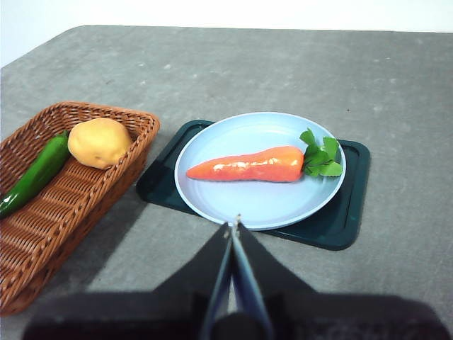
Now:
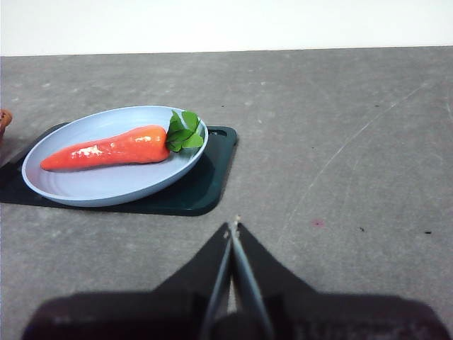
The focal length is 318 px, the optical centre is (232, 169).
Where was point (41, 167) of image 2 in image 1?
[187, 175]
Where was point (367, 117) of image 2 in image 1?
out of view
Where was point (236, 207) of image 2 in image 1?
[375, 248]
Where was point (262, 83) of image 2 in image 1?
[392, 80]
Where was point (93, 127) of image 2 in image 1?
[225, 133]
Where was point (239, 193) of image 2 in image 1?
[377, 229]
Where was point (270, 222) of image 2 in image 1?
[414, 273]
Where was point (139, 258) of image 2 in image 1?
hidden
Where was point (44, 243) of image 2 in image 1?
hidden
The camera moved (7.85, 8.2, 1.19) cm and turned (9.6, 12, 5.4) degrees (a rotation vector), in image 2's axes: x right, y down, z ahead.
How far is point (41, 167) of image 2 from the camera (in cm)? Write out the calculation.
Match in image 1: (187, 175)
Lens distortion: small
Corrected for the turn = (187, 175) rotated by (-9.6, -12, -5.4) degrees = (118, 239)
Parallax in x = 118 − 41 = 77 px
Pixels from centre = 118 − 232 = -114 px
Depth = (focal length × move right − pixels from centre × move ahead) ÷ parallax = (318 × 7.85 − (-114) × 1.19) ÷ 77 = (2496.3 − (-135.66)) ÷ 77 = 2631.96 ÷ 77 = 34.2 cm
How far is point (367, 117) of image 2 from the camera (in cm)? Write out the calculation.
Match in image 1: out of view, so can't triangulate
Estimated depth ≈ 42.6 cm
